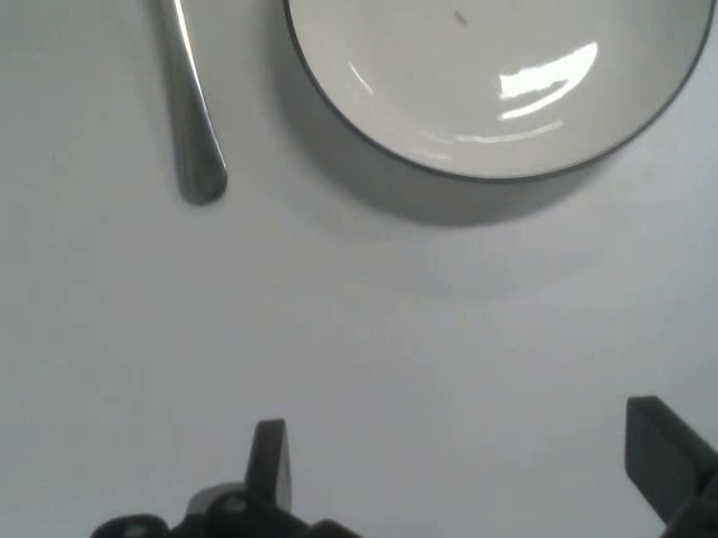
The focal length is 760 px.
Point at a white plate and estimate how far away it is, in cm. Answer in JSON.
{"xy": [485, 89], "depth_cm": 35.1}
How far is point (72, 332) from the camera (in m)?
0.35
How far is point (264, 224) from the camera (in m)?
0.35
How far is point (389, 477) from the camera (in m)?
0.34
